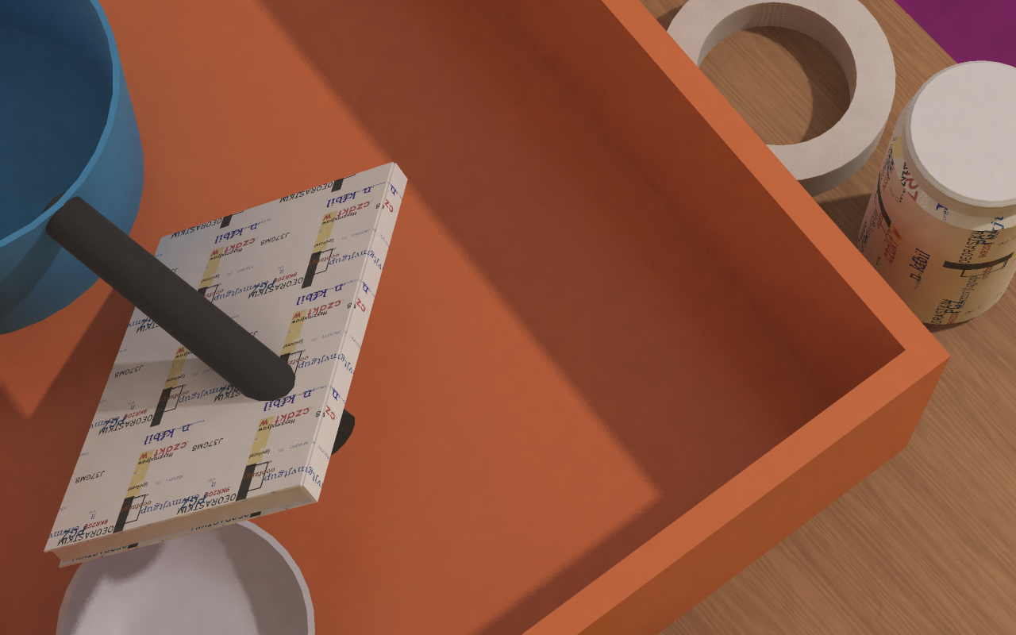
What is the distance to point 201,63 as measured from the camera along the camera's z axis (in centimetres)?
117.4

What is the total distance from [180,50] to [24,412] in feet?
0.644

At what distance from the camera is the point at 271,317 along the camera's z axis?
103.0 cm

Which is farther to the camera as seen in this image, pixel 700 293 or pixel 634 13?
pixel 700 293

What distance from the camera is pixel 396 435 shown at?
43.51 inches

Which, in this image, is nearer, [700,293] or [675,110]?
[675,110]

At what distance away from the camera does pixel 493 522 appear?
1.090 m

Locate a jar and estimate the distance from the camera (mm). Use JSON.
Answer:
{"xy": [948, 195], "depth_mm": 1006}

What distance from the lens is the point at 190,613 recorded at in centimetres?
107.1

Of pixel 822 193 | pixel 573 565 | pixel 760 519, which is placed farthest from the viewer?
pixel 822 193

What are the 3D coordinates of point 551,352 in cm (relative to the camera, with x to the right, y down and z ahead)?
(2.0, 1.6, 112.0)

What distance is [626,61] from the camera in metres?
1.074

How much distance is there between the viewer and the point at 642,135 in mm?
1116

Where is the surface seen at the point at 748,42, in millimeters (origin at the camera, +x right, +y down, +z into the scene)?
(117, -134, 1182)

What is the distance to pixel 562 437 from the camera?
1.105 meters

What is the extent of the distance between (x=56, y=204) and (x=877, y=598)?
40.1 centimetres

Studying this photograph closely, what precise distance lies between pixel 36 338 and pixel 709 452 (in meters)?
0.315

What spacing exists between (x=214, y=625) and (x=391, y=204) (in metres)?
0.202
